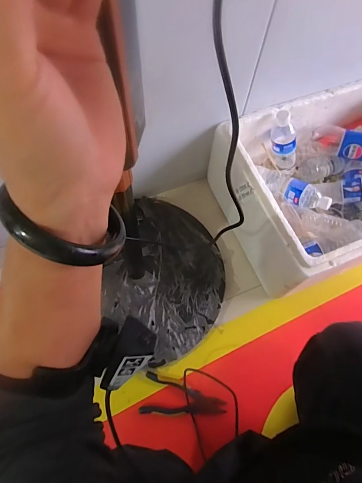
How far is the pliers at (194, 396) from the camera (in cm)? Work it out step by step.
Edge pixels: (146, 372), (225, 412)
Actual size parallel to the image plane ~ 19.7 cm
Apparent size = sqrt((225 - 146)**2 + (412 - 372)**2) = 89 px
Focal length ~ 320 px
Distance from the camera = focal length * actual size / apparent size = 320 * 19.7 / 89 = 70.8 cm
